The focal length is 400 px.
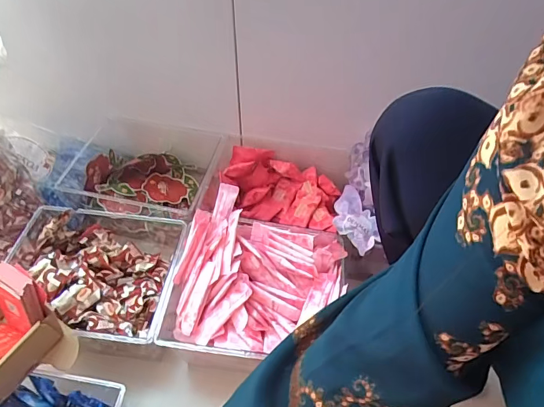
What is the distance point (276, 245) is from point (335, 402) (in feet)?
1.073

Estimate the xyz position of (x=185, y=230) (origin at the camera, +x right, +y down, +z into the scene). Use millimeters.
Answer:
(-139, 43, 643)

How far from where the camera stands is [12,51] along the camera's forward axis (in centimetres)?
74.6

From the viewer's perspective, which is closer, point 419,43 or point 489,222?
point 489,222

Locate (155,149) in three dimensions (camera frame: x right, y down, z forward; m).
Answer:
(-0.258, -0.120, 0.881)

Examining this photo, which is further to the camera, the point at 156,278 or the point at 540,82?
the point at 156,278

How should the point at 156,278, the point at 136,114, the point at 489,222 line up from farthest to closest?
the point at 136,114
the point at 156,278
the point at 489,222

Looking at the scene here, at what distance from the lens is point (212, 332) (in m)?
0.554

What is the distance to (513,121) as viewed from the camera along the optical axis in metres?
0.176

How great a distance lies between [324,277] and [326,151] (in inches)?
11.37

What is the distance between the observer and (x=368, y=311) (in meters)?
0.272

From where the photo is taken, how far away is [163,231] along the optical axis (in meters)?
0.742

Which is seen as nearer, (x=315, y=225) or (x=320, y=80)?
(x=320, y=80)

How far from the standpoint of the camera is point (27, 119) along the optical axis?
33.89 inches

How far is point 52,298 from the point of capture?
592 millimetres

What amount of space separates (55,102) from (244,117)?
401mm

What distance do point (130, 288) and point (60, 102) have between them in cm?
42.9

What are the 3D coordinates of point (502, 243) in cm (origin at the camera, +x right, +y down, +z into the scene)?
(11.0, 1.9, 19.2)

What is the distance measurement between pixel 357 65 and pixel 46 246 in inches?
21.86

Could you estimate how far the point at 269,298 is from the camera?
573 mm

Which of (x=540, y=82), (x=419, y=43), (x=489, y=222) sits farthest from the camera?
(x=419, y=43)

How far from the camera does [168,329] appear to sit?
577mm

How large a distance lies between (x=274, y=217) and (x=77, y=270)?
34.6 centimetres
